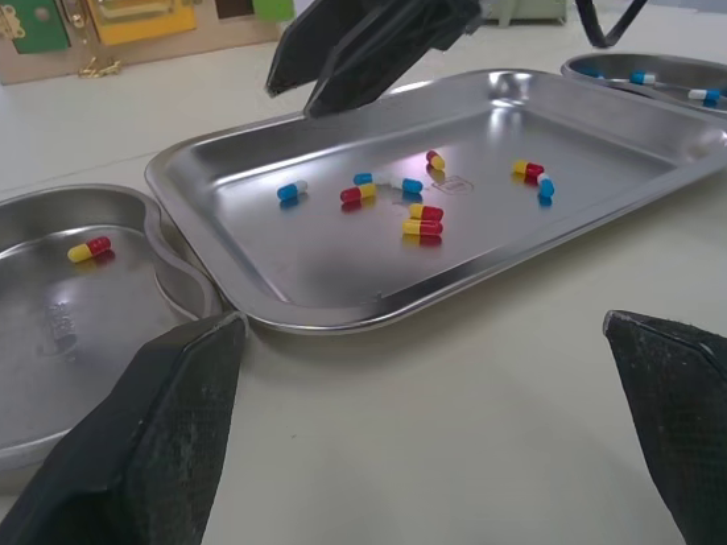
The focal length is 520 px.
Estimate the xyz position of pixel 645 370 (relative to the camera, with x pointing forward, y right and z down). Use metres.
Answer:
(0.086, 0.048, 0.017)

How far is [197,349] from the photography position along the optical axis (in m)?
0.079

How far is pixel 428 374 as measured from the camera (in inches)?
6.87

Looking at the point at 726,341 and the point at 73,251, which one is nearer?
the point at 726,341

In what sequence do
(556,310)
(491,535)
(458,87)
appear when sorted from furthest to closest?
1. (458,87)
2. (556,310)
3. (491,535)

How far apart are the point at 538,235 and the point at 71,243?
228 millimetres

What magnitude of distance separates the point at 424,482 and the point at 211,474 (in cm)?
7.6

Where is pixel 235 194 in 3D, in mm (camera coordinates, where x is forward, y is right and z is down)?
(303, -73, -45)

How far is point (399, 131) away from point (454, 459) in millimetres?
267

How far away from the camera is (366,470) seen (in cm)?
14.6

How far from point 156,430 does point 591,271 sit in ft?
0.642

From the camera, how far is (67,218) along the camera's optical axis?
281mm

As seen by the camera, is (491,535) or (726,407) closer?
(726,407)

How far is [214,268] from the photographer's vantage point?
0.667 ft

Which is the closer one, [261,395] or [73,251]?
[261,395]

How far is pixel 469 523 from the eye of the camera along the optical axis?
13.2 centimetres

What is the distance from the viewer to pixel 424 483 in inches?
5.58

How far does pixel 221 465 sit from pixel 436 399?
9.0 centimetres

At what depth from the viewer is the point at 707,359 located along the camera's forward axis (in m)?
0.069

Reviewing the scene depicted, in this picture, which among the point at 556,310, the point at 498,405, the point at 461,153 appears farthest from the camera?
the point at 461,153

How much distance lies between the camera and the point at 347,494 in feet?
0.461

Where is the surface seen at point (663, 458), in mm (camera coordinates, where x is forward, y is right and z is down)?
(82, 49, 30)

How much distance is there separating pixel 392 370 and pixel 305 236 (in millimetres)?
105
